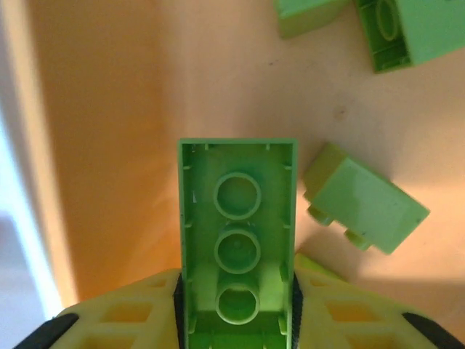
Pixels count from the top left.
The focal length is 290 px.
> Is the orange tray at column 109, row 145 on the left or right of the gripper as seen in the photo?
Should be left.
> Determine whether the green lego at column 237, row 218 is within 0.054 meters of the end-effector fingertips. (yes/no)
yes
> on the wrist cam picture how far up or down is the orange tray at column 109, row 145 from where the fingers aim
Just 0.043 meters up.
> How far must the end effector move forward until its tips are level with the orange tray at column 109, row 145?
Around 0.013 meters to go.
